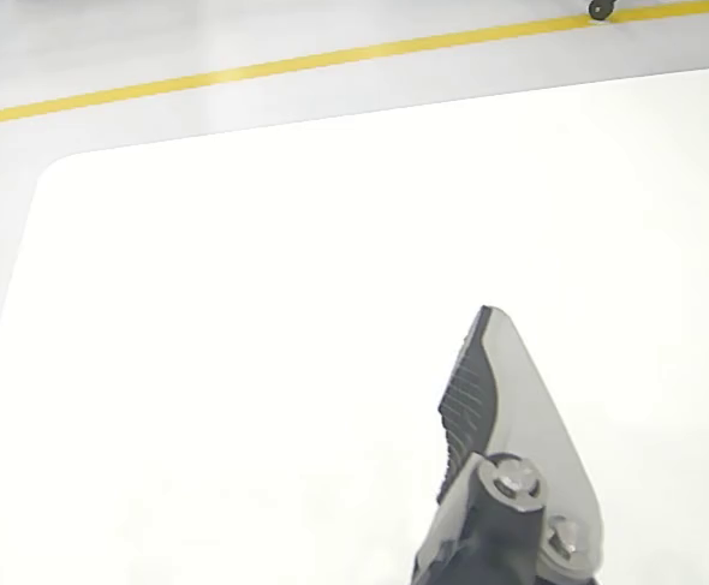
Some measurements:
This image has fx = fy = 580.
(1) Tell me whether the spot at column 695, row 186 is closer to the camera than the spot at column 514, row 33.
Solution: yes
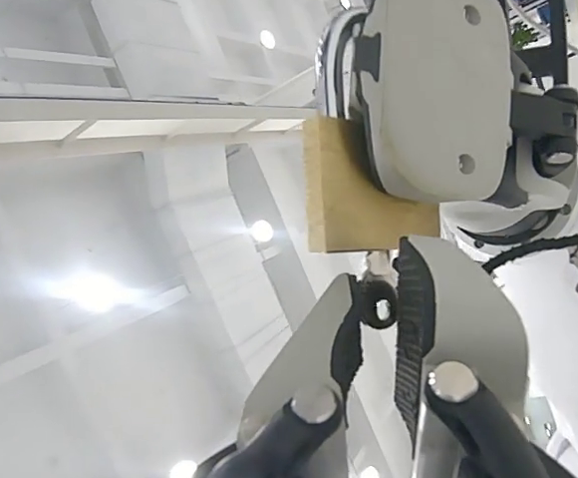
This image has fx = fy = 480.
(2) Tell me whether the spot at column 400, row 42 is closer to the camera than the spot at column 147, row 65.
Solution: yes
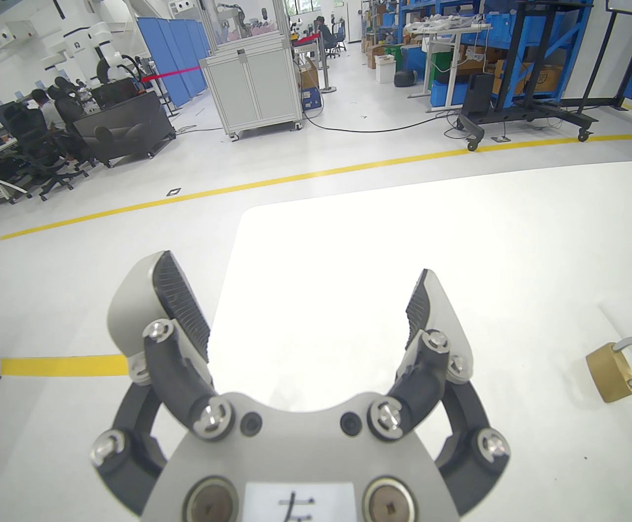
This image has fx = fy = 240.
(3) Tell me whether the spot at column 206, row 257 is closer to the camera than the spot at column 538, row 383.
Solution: no
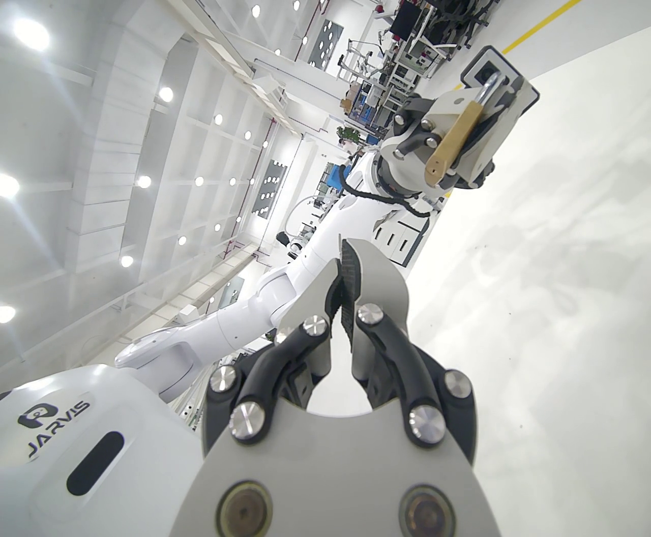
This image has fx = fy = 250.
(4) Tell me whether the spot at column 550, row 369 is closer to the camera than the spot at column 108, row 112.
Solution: yes
